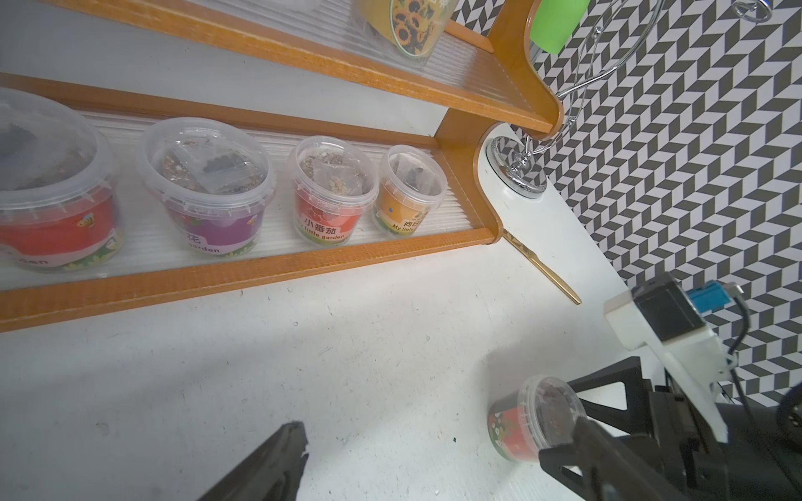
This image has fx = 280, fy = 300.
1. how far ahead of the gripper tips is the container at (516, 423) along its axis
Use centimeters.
9.5 centimeters
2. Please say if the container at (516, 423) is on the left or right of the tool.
right
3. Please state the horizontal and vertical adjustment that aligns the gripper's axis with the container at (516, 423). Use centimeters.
right by 7.6 centimeters, then down by 12.8 centimeters
